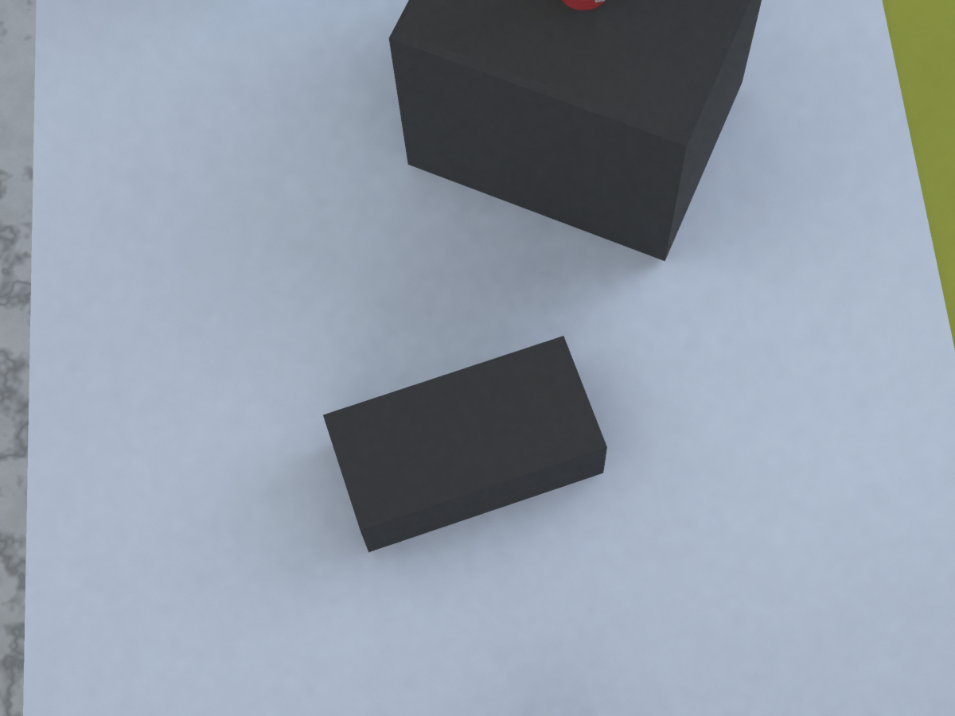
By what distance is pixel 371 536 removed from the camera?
48.0 centimetres

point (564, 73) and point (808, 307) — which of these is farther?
point (808, 307)

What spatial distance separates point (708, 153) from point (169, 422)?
0.197 metres

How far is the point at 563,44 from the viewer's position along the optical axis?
1.519 ft

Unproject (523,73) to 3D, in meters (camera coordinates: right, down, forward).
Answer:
(0.013, -0.082, 0.460)

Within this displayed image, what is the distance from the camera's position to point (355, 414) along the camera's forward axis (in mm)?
483

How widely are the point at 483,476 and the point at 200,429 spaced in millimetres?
98

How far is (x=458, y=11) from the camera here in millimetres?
468

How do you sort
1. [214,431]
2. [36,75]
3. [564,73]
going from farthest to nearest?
[36,75]
[214,431]
[564,73]

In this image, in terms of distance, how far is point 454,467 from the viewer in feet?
1.562

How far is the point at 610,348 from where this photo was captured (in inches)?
20.34

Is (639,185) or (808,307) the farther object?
(808,307)

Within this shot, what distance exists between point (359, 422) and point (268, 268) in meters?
0.077

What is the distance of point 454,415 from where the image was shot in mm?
482

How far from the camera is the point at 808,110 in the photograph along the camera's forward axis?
0.546 m

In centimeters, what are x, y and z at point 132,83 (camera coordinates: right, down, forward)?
(-12.1, -9.6, 55.8)
